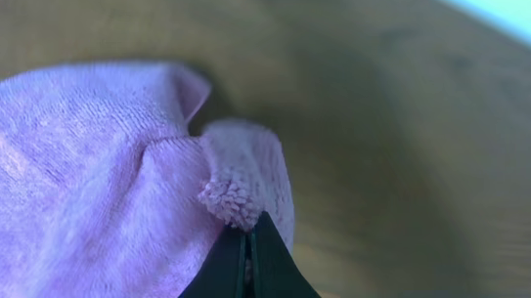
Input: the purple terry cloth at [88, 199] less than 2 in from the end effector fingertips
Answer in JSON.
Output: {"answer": false}
